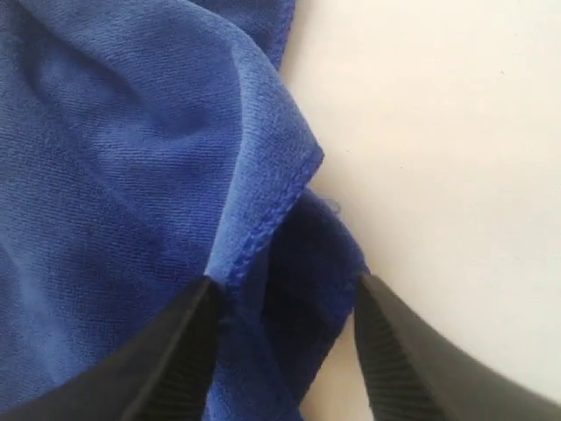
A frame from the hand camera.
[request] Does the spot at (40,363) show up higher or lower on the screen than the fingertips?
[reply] The spot at (40,363) is lower in the photo.
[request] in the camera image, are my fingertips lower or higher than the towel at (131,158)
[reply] In the camera image, the fingertips appear lower than the towel at (131,158).
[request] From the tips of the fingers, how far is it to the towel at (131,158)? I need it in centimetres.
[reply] The towel at (131,158) sits 8.0 cm from the gripper's fingertips.
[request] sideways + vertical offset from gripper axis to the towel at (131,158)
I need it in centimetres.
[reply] To center the towel at (131,158) on the tool axis, the gripper moves 5.5 cm to the left and 2.8 cm up.
